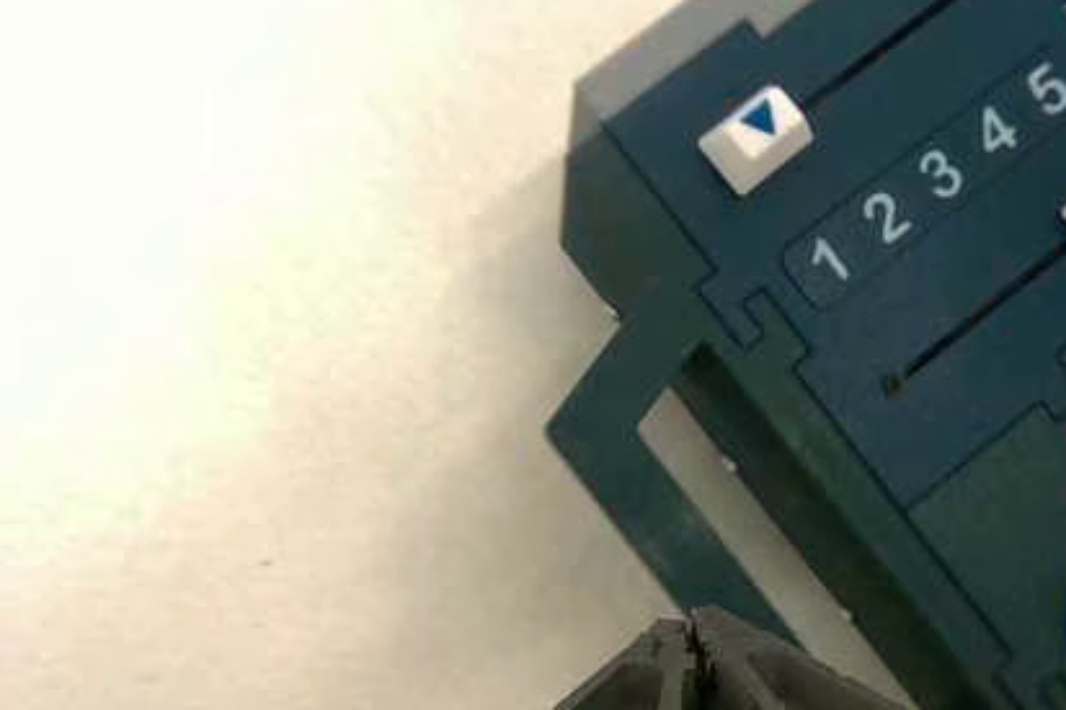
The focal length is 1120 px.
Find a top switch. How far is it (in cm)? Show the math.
Position in the image: (760, 138)
Endpoints: (719, 169), (795, 108)
Apparent size = √((795 - 719)² + (169 - 108)²) = 97 px
Real size ≈ 1.9 cm
Distance from the camera = focal length × real size / apparent size = 1120 × 1.9 / 97 = 21.9 cm
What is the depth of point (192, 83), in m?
0.319
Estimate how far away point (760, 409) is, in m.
0.234
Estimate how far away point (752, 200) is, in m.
0.235
